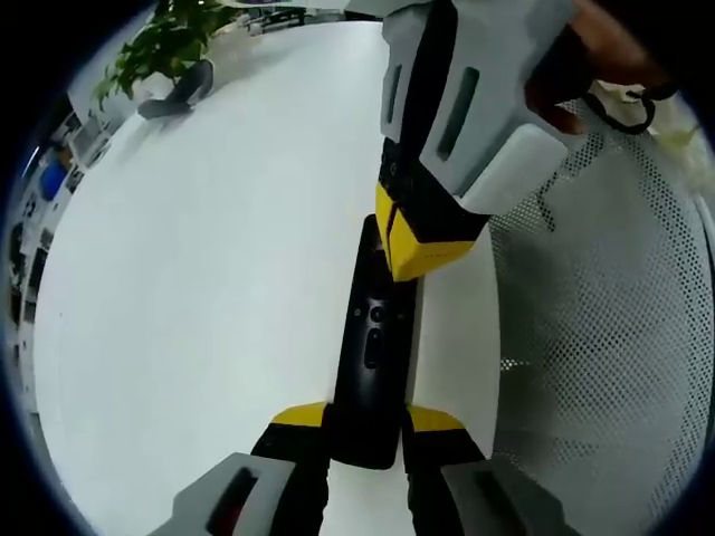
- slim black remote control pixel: (373, 352)
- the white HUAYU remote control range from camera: not in view
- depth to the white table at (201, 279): 146 mm
